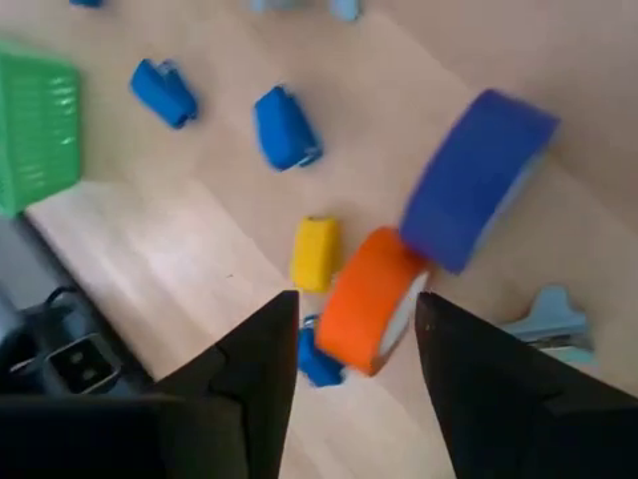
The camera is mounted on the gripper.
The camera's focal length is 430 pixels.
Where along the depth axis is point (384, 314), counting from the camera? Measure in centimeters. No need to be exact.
about 15 cm
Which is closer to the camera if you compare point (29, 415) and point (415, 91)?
point (29, 415)
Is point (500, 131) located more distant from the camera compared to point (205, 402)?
yep
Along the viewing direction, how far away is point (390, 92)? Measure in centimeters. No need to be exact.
about 19 cm
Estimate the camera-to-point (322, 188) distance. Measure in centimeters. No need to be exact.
about 22 cm
